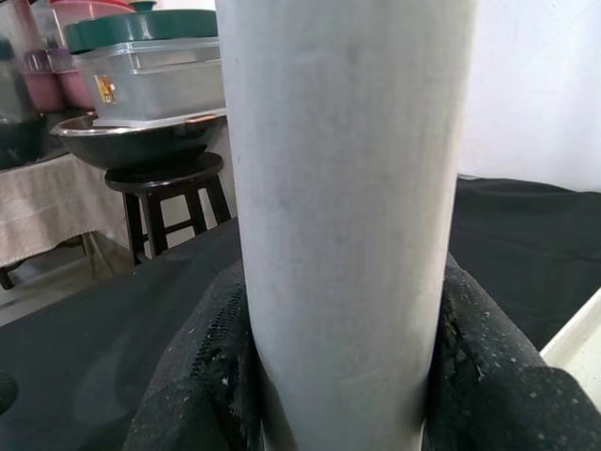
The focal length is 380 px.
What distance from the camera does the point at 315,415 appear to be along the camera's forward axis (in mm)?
63

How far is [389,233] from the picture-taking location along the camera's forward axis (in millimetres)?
53

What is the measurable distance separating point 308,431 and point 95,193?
104.3 centimetres

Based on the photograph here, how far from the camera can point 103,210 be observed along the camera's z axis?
3.236ft

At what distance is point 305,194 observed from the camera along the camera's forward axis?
5.2 cm

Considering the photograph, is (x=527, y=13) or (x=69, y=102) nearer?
(x=527, y=13)

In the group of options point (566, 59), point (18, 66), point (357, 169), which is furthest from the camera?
point (18, 66)

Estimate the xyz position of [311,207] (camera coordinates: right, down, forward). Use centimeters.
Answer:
(0.2, -0.2, 5.2)

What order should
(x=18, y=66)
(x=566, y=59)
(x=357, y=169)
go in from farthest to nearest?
(x=18, y=66)
(x=566, y=59)
(x=357, y=169)

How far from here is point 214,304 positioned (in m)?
0.071

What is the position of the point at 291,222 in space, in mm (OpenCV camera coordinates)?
(-1, 0, 53)

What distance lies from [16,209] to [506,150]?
0.996m

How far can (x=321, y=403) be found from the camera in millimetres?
61

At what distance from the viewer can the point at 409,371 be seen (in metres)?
0.062

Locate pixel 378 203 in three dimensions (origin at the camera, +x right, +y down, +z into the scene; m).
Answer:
(0.011, -0.002, 0.052)

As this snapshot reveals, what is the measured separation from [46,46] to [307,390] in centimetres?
110.5

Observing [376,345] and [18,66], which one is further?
[18,66]

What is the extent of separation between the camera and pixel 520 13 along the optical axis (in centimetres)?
49.7

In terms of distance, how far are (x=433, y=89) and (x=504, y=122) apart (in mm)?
595

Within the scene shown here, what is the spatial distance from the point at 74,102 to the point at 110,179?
0.308 metres

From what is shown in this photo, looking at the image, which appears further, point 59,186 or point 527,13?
point 59,186

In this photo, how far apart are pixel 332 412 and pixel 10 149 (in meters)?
1.032

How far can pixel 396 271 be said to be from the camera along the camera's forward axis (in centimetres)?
5.4
